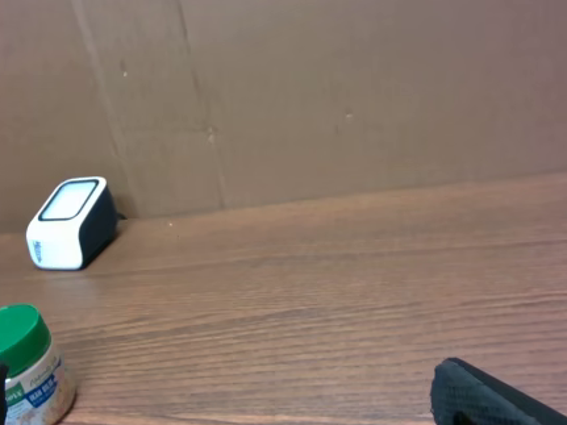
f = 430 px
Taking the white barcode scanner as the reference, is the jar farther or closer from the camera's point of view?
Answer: Closer.
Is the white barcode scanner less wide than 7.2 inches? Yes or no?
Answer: Yes.
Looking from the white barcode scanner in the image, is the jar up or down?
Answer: Down.
